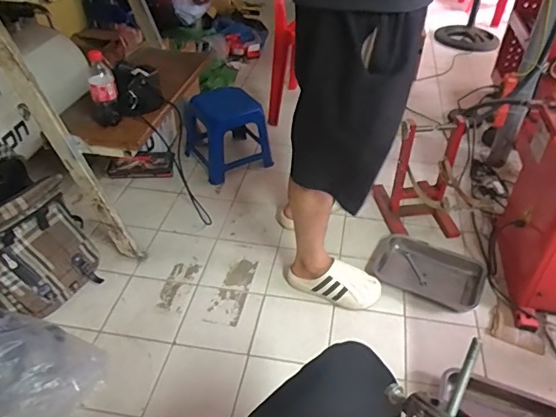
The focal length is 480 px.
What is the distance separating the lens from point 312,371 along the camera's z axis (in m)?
0.634

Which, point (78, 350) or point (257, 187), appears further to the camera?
point (257, 187)

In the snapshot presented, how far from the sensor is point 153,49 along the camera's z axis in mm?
1616

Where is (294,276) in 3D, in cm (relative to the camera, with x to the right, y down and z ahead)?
(4.9, 19.0, 133.8)

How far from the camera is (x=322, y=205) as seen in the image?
1132mm

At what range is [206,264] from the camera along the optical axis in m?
1.417

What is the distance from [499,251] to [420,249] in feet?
0.755

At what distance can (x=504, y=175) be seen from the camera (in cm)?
178.3

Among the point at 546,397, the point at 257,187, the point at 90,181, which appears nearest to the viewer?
the point at 546,397

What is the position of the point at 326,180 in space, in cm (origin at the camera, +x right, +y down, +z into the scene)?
(10.1, -5.8, 98.4)

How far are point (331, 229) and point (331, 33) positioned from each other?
87.5 cm

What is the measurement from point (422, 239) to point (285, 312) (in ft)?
1.816

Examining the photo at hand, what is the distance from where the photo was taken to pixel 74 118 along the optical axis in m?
1.236

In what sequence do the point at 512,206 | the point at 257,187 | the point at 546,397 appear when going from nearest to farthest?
the point at 546,397 < the point at 512,206 < the point at 257,187

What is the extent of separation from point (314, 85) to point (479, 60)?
6.456 ft

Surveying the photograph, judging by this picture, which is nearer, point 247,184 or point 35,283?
point 35,283

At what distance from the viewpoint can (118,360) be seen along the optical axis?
1147 mm

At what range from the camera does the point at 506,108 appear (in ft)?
5.539

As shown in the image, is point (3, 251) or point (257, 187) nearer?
point (3, 251)

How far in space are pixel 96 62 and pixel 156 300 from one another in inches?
24.46

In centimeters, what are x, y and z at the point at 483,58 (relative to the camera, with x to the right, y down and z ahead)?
(110.1, -80.1, 246.6)

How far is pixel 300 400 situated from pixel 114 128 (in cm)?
88.7

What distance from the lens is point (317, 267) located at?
4.241 ft
